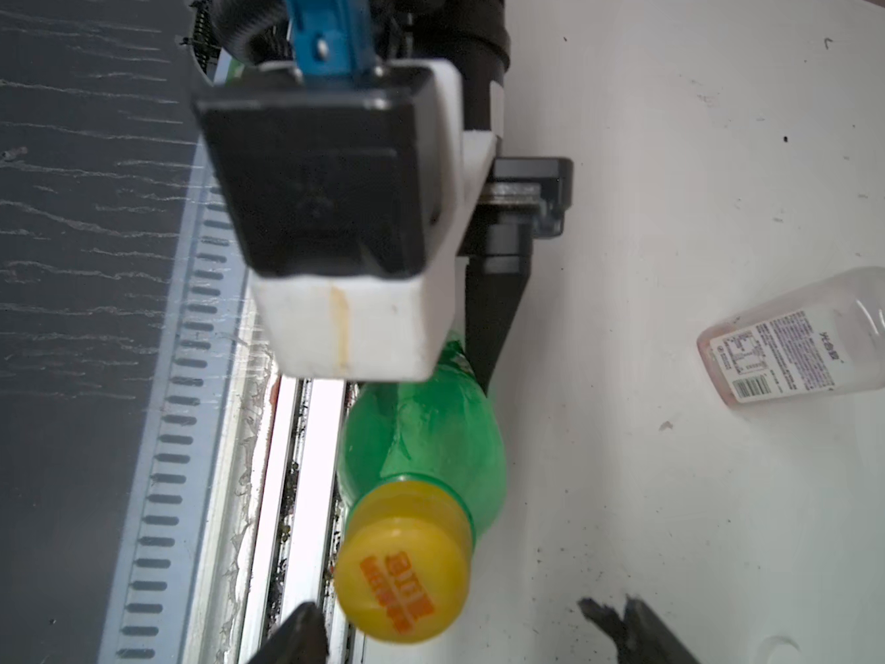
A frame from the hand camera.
> Could you tell me how far to the left or right the orange-yellow cap at x=400, y=583 is from the fingers?
1.5 centimetres left.
> Seen from my wrist camera, is the orange-yellow cap at x=400, y=583 above or below my line, and how far?
1.0 centimetres up.
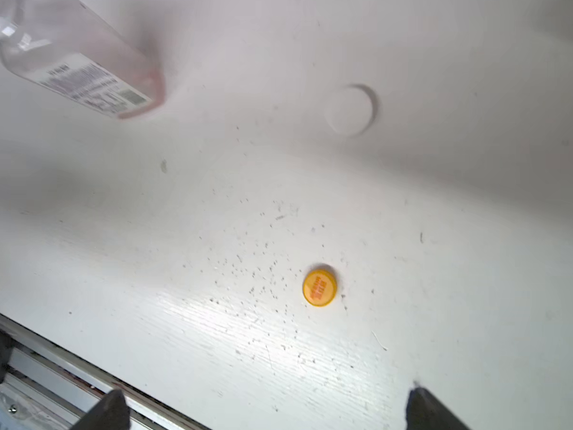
> Could you tell me how far to the left or right the orange cap at x=319, y=286 is from the fingers?
4.3 centimetres right.
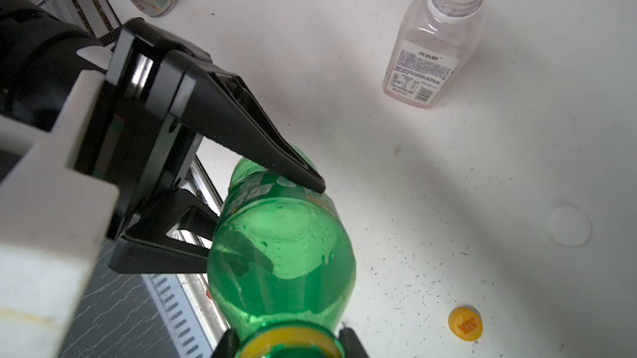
> Could you tell me how far to the left or right the white cap at x=569, y=225 is from the fingers?
30.0 centimetres right.
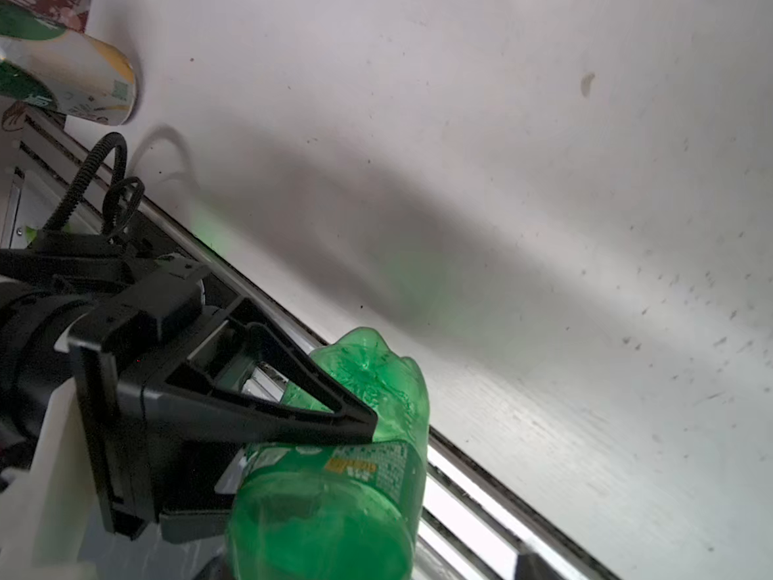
> Could you tell me how far to the left or right the translucent green bottle at x=329, y=537 is from the fingers?
1.5 centimetres left.
